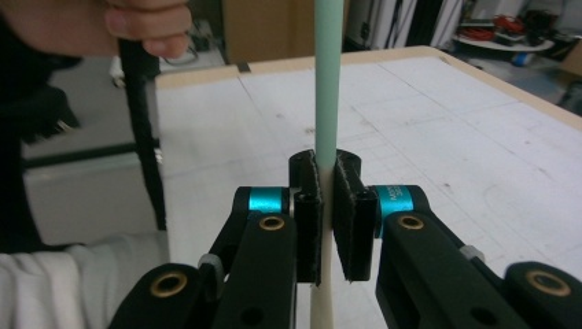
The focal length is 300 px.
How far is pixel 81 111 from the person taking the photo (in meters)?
1.644

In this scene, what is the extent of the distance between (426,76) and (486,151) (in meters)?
0.212

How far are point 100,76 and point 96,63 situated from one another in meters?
0.241

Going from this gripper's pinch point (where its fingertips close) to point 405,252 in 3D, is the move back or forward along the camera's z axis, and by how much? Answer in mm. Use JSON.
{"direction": "back", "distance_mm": 52}

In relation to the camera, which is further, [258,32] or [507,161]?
[258,32]

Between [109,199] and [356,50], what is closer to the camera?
[109,199]

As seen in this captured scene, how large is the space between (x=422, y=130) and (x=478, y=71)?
28.3cm

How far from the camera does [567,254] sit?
0.234 metres

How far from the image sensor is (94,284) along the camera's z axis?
271mm

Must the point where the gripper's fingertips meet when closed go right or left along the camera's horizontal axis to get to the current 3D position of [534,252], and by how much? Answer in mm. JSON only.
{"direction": "right", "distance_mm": 185}

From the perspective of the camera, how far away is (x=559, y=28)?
8.123 feet

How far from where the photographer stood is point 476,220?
0.259 meters

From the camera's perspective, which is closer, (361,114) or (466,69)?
(361,114)

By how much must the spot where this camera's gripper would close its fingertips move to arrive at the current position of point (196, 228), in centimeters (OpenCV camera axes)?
(-8.5, 4.3, 13.0)

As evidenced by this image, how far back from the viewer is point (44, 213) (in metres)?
1.089

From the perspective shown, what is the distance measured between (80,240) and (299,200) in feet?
3.921

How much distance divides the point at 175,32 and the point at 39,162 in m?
1.502

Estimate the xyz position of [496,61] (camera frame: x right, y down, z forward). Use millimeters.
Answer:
(1658, -839, 2376)

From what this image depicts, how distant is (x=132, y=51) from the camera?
0.206 meters

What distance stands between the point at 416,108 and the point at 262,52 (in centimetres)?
157.4

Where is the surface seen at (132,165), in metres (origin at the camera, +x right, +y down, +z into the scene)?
(-0.696, 0.000, 1.310)

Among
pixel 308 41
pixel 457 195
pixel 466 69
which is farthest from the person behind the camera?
pixel 308 41

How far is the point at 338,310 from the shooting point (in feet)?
0.639

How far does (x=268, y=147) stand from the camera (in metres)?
0.330

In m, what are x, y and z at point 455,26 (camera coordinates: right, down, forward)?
(1.286, -1.082, 2.306)

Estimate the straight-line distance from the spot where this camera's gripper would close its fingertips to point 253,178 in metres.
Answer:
0.183

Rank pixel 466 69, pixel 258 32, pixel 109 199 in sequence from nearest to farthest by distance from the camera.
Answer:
pixel 466 69, pixel 109 199, pixel 258 32
